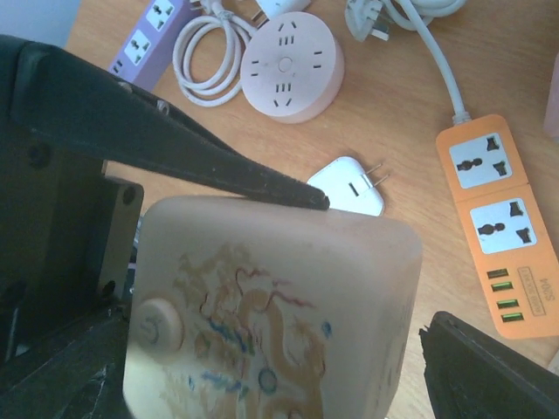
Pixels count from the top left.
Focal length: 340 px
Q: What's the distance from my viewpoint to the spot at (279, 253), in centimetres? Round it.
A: 6
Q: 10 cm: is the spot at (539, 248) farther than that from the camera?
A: yes
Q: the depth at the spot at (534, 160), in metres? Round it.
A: 0.26
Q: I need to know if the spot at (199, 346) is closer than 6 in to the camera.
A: yes
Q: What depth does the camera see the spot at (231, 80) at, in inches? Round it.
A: 15
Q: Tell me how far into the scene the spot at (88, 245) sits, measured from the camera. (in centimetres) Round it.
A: 12
